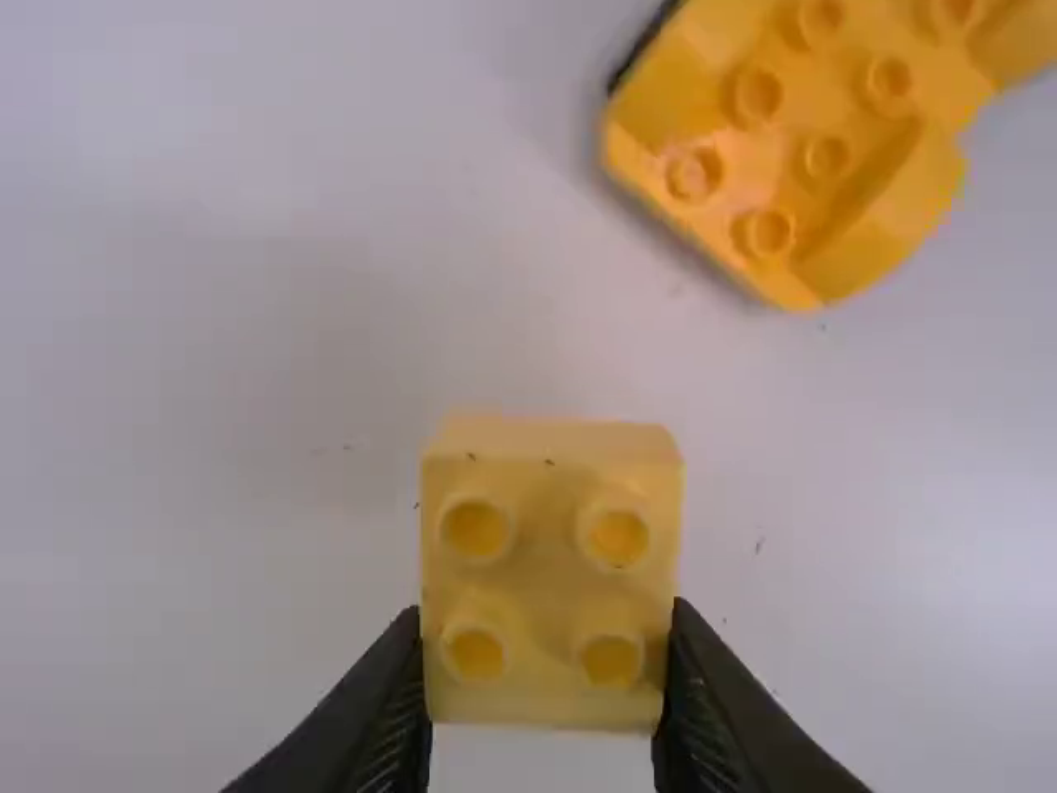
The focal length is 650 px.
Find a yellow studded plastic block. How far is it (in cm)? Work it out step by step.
Location: (552, 516)
Endpoints: (423, 569), (673, 579)
Size in pixels = √((673 - 423)² + (579 - 569)²) = 250 px
Actual size ≈ 3.1 cm
Distance = focal length × actual size / size in pixels = 650 × 3.1 / 250 = 8.1 cm
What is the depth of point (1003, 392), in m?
0.148
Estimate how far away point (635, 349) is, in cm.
14.2
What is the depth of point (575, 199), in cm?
13.6
